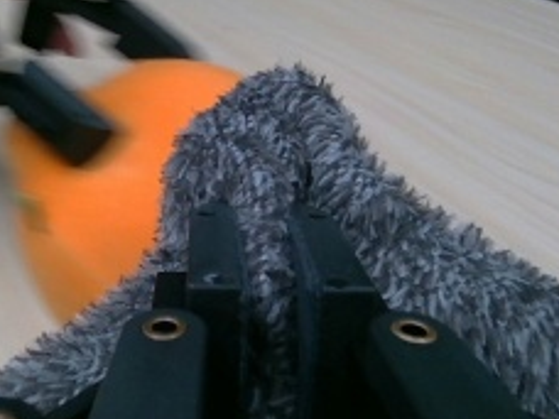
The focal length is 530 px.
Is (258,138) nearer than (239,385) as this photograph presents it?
No

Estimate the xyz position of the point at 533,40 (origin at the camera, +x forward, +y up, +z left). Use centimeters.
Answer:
(44.4, 13.2, -19.4)

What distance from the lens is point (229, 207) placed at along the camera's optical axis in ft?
0.322

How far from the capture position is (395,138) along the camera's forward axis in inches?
13.20

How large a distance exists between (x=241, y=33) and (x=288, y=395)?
0.391 m

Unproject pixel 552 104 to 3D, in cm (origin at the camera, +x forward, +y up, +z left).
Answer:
(37.5, 6.9, -17.6)

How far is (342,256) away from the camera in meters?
0.082

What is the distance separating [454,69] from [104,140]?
31.1cm

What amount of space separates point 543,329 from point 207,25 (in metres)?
0.402

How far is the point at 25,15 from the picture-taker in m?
0.215

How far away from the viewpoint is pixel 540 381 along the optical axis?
0.280ft

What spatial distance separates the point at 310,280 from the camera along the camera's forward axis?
0.253 ft

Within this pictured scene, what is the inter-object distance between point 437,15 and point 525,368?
43.8 centimetres

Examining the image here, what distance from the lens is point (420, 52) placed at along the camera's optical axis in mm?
419

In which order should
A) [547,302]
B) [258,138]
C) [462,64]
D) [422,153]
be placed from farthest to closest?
[462,64]
[422,153]
[258,138]
[547,302]

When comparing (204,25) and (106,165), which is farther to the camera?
(204,25)

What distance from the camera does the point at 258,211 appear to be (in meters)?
0.098

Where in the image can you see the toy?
(114, 192)
